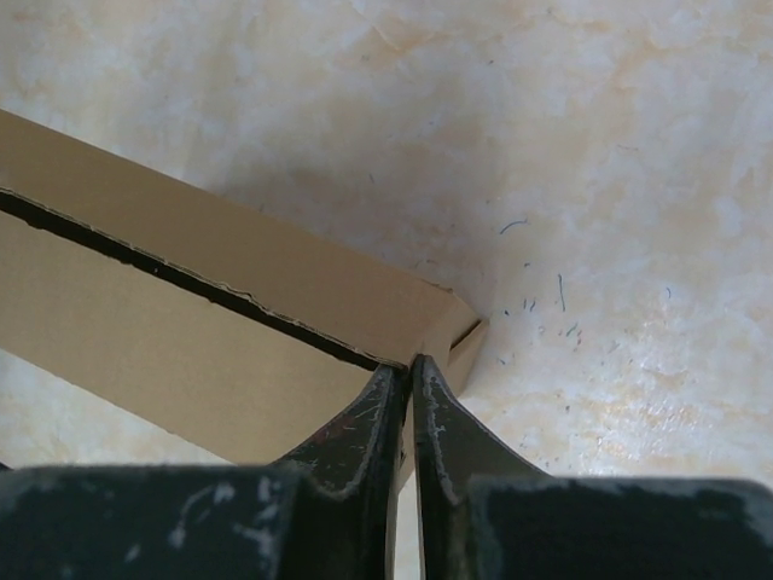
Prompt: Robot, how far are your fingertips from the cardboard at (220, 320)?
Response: 7.8 centimeters

